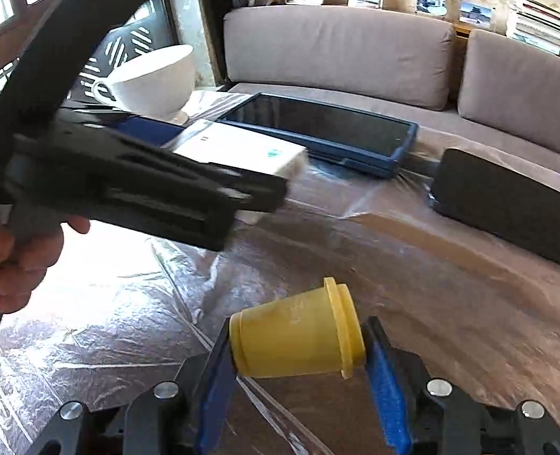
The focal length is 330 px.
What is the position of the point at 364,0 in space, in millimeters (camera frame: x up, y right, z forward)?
(946, 322, 1073)

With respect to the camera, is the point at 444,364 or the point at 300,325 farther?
the point at 444,364

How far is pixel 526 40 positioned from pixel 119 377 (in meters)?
1.431

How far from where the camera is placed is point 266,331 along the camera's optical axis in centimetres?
10.2

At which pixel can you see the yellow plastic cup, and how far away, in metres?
(298, 336), 0.099 metres

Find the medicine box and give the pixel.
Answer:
[242,150]

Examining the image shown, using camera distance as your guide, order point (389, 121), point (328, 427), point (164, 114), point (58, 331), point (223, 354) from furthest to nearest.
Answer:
point (164, 114) > point (389, 121) > point (58, 331) > point (328, 427) > point (223, 354)

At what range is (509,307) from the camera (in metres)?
0.137

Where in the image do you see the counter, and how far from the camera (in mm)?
[505,344], 125 mm

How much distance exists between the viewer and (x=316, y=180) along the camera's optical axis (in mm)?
216

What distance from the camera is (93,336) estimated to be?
0.511ft

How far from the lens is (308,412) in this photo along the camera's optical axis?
0.121 m

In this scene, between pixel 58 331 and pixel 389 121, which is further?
pixel 389 121

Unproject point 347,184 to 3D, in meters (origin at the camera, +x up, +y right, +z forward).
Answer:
(0.028, 0.044, 0.210)

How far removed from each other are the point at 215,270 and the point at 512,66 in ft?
3.857

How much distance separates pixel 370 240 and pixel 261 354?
10.2cm

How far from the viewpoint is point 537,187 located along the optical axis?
18.3cm

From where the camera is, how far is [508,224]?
16.5 centimetres

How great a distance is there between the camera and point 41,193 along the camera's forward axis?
78 millimetres

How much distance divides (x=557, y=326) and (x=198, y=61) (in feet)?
5.092
